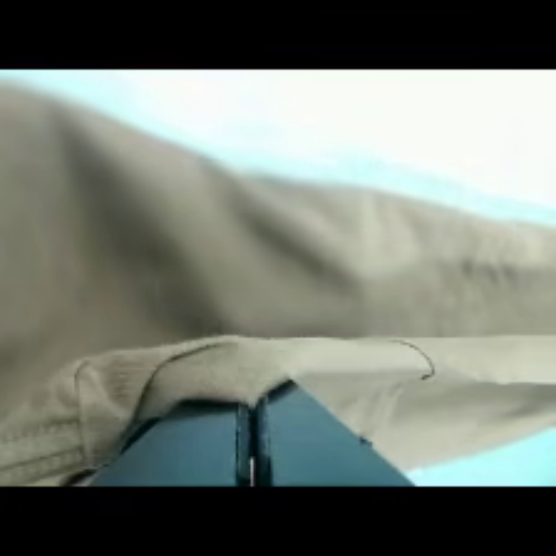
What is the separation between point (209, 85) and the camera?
0.25m

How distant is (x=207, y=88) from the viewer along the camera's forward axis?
0.25 metres

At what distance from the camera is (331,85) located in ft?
0.97

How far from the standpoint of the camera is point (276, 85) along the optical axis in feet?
0.90

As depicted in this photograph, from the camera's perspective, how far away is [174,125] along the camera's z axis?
243mm

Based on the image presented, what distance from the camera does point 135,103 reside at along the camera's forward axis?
0.759 feet
